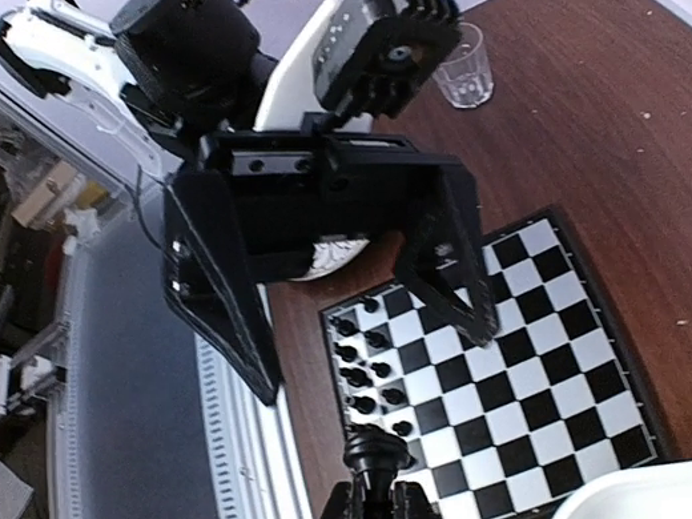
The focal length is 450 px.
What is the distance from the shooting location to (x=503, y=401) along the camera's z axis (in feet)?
1.22

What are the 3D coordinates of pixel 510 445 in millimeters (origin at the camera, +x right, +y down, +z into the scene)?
(141, 161, 351)

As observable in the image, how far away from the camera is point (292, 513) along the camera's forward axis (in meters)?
0.43

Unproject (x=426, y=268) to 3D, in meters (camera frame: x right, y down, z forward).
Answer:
(0.039, 0.004, 0.217)

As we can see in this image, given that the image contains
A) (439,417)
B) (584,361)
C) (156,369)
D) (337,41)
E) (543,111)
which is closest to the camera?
(337,41)

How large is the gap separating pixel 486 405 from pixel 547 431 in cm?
6.1

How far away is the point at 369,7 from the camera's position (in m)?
0.12

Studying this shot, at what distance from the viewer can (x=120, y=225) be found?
862 millimetres

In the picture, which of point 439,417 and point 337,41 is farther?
point 439,417

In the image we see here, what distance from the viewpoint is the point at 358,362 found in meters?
0.46

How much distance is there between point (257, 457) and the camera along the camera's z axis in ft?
1.58

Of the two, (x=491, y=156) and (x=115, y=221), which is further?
(x=115, y=221)

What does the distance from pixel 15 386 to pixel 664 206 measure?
1.24 m

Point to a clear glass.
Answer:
(466,64)

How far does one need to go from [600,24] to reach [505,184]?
312mm

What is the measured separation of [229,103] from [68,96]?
12.03 inches

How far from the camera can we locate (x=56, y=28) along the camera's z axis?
0.28m

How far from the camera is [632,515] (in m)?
0.28
